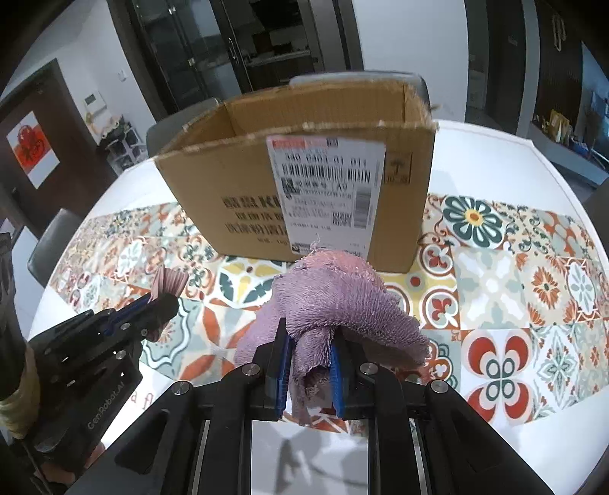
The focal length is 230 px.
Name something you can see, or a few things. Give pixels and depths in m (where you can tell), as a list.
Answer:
- tablecloth (514,297)
- bunched purple fleece cloth (327,308): 0.100 m

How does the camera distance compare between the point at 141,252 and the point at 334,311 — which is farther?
the point at 141,252

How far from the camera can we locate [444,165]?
0.31 m

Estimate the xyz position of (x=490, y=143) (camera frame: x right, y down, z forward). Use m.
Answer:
(0.392, -0.255, 0.339)

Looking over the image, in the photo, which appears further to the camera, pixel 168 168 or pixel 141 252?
pixel 141 252

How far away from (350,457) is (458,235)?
25.3 centimetres

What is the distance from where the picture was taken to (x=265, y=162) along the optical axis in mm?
147

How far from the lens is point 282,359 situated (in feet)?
0.28

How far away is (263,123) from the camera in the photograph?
259mm

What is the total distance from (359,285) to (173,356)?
226 mm

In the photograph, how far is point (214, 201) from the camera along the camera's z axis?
19.5 cm

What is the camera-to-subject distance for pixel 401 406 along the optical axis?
2.21 inches

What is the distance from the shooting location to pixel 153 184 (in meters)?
0.50

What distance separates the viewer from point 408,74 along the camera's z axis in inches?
15.18

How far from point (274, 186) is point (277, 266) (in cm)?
11.1

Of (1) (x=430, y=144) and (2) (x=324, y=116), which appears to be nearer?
(1) (x=430, y=144)

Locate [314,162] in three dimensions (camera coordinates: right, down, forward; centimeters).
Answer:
(0.5, -6.3, 13.9)

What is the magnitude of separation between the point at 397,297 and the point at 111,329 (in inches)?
8.99
